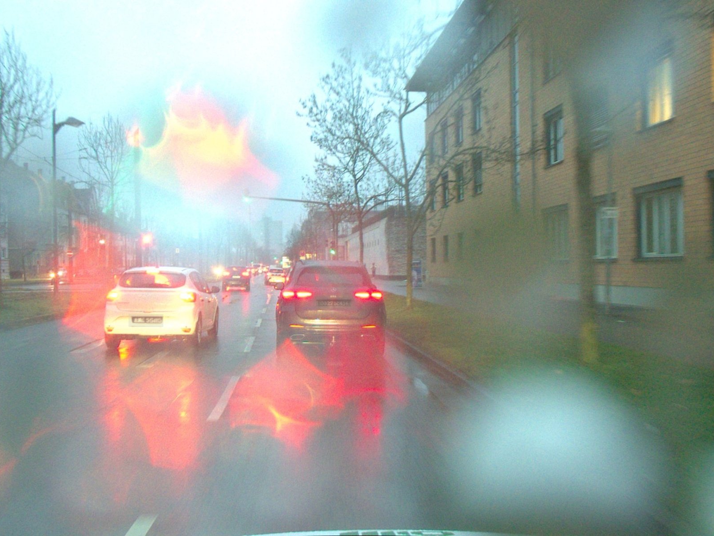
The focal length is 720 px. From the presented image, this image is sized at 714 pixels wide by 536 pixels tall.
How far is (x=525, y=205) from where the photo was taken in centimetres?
3070

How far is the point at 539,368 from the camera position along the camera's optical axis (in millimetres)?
9514

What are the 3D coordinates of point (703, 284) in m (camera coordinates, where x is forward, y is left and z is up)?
(17.75, -8.55, -0.38)

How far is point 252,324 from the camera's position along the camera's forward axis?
11.1 m

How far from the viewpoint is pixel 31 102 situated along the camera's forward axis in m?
21.0

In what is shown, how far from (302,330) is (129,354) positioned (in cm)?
345

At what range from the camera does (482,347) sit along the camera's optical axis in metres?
12.1

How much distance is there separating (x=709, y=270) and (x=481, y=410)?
1210 cm

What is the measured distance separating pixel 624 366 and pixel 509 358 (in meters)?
1.84

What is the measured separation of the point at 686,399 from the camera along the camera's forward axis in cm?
717

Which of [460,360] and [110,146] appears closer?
[460,360]

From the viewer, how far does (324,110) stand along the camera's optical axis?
22880mm

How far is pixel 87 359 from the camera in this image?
1237cm

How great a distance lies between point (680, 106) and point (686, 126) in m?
0.65

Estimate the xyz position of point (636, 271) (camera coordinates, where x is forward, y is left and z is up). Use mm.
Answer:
(21179, -8231, -103)

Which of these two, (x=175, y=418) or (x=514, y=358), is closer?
(x=514, y=358)

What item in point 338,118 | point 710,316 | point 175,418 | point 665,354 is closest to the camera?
point 665,354

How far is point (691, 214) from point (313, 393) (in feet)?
39.5

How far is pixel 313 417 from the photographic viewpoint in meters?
11.1

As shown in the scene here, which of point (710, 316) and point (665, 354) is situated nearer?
point (665, 354)

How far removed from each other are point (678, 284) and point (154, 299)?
44.4 ft

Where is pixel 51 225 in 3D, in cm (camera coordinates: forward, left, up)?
(6646, 2814, 376)

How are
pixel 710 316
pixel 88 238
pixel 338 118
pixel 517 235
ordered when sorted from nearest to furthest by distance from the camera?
pixel 710 316 → pixel 338 118 → pixel 517 235 → pixel 88 238
